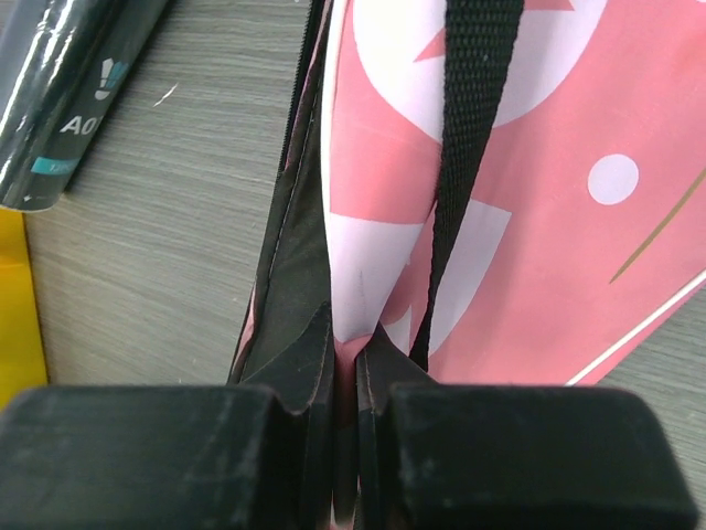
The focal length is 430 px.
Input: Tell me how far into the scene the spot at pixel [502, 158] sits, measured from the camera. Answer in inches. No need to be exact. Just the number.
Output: 8
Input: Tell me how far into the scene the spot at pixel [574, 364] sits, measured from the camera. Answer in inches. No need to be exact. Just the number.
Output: 8
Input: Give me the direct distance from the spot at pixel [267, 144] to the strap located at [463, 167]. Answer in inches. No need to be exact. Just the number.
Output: 7
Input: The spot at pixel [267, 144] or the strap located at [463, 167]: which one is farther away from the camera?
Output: spot at pixel [267, 144]
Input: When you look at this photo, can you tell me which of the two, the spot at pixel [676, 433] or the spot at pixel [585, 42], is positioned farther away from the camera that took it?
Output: spot at pixel [585, 42]
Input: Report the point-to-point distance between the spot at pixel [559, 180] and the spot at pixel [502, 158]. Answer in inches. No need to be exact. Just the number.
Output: 1
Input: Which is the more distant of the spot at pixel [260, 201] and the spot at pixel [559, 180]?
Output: spot at pixel [260, 201]
